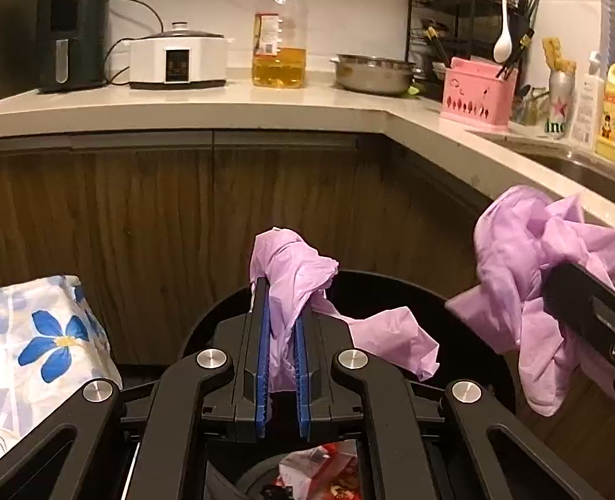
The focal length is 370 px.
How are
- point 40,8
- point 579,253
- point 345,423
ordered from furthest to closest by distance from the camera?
point 40,8 → point 579,253 → point 345,423

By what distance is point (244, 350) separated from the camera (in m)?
0.09

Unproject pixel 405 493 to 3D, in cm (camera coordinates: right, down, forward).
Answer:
(1.6, 4.0, 4.8)

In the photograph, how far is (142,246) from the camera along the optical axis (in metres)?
0.73

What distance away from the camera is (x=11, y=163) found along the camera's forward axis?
565 mm

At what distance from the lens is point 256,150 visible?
687mm

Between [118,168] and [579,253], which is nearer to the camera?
[579,253]

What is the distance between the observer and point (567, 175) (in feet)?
2.21

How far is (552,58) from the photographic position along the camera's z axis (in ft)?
2.27

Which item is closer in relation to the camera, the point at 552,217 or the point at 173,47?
the point at 552,217

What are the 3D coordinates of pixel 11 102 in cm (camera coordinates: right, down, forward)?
(-72.1, -33.2, 61.9)

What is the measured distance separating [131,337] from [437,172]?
80.2 centimetres

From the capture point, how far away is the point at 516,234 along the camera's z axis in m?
0.11

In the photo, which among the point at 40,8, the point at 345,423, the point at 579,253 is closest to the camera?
the point at 345,423

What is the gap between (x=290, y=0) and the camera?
2.713 feet

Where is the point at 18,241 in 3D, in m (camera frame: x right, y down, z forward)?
(-0.659, 0.006, 0.651)

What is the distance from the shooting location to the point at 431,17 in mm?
1093

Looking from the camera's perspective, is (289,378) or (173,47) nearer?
(289,378)

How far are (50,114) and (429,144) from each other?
684mm

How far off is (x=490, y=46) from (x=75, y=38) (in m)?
1.15

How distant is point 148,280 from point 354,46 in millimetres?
1005

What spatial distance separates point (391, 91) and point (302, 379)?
1.07 m

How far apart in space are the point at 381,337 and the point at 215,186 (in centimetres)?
62.9
